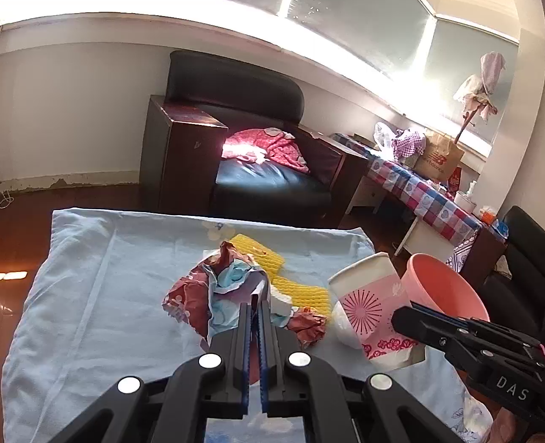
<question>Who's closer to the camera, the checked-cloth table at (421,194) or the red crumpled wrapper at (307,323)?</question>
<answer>That would be the red crumpled wrapper.</answer>
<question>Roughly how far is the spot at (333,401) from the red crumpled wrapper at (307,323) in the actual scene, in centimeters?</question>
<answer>I get 20.0cm.</answer>
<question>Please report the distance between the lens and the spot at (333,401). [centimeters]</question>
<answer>Approximately 5.8cm.</answer>
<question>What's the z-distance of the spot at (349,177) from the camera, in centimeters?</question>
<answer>Roughly 114.4cm from the viewpoint.</answer>
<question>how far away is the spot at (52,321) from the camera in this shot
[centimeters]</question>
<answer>That's 16.5cm.</answer>
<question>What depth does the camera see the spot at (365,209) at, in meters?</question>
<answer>Roughly 2.158m.</answer>
